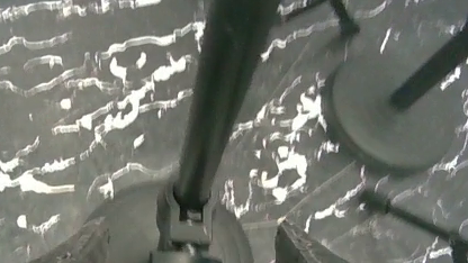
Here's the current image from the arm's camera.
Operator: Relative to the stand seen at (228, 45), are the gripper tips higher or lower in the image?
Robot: Lower
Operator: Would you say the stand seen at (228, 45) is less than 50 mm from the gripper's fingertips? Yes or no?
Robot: No
